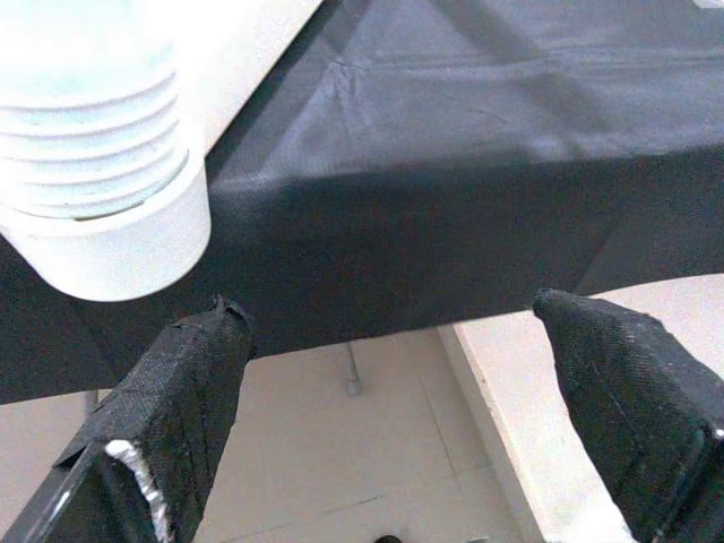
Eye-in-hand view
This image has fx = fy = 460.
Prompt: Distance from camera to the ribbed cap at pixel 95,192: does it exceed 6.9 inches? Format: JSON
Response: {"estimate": false}

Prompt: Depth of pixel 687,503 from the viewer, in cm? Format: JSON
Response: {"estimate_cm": 6.4}

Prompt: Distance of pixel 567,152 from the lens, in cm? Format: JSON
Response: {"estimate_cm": 24.3}

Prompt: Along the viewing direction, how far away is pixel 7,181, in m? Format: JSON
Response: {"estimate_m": 0.123}

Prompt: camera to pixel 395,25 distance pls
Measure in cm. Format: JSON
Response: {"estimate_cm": 29.5}

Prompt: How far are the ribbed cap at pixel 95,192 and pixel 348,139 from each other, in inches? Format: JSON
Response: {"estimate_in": 4.9}

